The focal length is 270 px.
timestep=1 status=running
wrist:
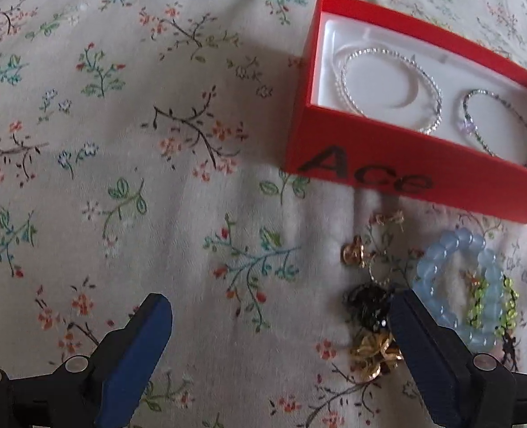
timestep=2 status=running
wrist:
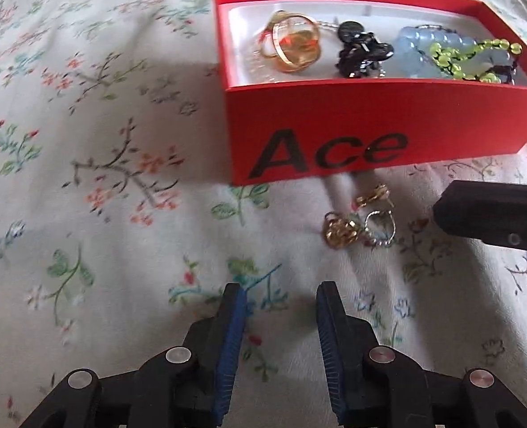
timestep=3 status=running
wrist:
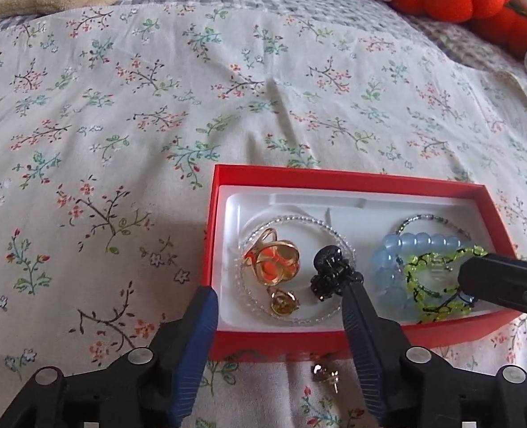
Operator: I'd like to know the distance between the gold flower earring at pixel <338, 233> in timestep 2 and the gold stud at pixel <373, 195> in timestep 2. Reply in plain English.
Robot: Just about 28mm.
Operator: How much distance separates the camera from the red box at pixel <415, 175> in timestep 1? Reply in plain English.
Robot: The red box at pixel <415, 175> in timestep 1 sits about 154mm away.
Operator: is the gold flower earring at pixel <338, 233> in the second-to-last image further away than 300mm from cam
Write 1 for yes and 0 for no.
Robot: 0
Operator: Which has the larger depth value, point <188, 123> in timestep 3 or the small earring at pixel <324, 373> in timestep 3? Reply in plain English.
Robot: That's point <188, 123> in timestep 3.
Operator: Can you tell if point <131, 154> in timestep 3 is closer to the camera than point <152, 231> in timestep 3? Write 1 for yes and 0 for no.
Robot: 0
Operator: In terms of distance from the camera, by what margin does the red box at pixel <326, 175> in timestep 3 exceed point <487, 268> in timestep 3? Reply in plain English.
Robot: Roughly 60mm farther from the camera.
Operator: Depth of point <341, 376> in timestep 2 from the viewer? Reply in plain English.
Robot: 72mm.
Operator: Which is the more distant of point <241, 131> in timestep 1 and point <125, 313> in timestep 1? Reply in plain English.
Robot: Point <241, 131> in timestep 1 is further.
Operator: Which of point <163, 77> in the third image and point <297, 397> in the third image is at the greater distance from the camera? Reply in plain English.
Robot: Point <163, 77> in the third image, it's more distant.
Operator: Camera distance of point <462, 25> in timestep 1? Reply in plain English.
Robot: I'd estimate 267mm.
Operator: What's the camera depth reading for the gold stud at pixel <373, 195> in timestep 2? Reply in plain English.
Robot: It's roughly 149mm from the lens.
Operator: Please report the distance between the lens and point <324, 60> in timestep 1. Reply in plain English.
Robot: Close to 157mm.
